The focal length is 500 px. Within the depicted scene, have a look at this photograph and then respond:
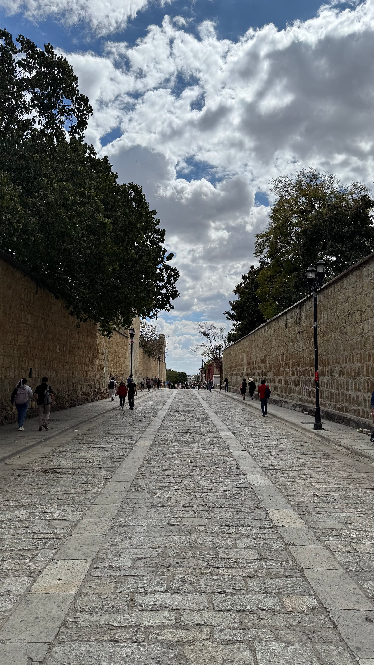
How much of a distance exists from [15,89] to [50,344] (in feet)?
30.2

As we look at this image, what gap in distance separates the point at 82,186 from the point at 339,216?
2339cm

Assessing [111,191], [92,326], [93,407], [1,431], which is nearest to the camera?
[1,431]

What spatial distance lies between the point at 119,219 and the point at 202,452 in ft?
30.5

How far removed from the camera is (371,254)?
13.2 metres

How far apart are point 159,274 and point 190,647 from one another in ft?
62.3

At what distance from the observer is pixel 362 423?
1368cm

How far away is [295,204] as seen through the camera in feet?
142

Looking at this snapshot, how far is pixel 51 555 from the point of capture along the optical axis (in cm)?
440

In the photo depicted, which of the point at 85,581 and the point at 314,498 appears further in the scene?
the point at 314,498

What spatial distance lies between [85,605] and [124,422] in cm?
1345

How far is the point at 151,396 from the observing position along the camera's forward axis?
39.0 meters

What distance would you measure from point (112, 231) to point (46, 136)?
137 inches

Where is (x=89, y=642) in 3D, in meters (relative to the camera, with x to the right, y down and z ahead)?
(-0.57, 1.82, 2.95)

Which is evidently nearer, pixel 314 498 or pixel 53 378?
pixel 314 498

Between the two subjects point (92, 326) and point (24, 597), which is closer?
point (24, 597)

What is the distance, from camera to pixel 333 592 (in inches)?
143

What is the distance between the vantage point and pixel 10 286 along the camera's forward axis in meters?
15.2

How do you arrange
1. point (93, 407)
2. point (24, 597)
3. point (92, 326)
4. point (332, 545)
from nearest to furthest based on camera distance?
point (24, 597)
point (332, 545)
point (93, 407)
point (92, 326)

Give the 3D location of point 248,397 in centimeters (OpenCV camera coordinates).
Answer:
(439, 465, 3569)

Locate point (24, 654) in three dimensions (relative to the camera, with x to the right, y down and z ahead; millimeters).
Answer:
(-917, 1817, 2834)

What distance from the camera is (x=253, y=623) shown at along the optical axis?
3172 mm

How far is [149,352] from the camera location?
229 ft
